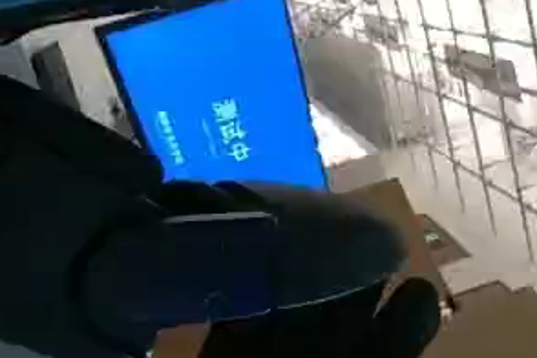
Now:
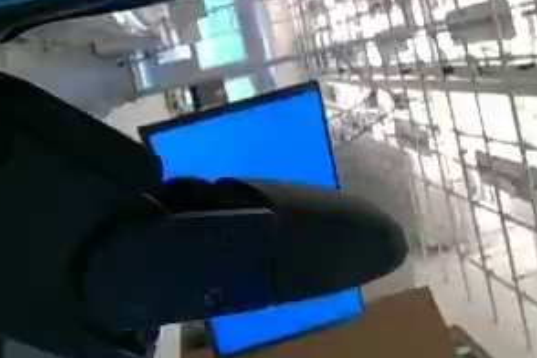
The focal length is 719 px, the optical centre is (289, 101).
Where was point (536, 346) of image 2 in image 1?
[500, 230]
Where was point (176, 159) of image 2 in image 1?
[136, 60]
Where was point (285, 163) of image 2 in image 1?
[249, 61]
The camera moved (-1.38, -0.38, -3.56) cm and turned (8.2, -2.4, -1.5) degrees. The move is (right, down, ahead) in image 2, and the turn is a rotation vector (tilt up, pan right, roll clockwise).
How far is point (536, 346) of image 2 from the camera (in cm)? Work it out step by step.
In image 1: (500, 230)
Lens distortion: small
Corrected for the turn = (500, 230) rotated by (-8.2, 2.4, 1.5) degrees = (537, 349)
Disparity in y = 349 - 346 = 3 px, too small to triangulate
Depth by eye ≈ 475.9 cm
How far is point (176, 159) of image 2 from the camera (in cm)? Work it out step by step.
In image 1: (136, 60)
Lens distortion: small
Corrected for the turn = (136, 60) rotated by (-8.2, 2.4, 1.5) degrees = (167, 159)
Disparity in x = 167 - 176 = -9 px, too small to triangulate
Depth by eye ≈ 143.0 cm
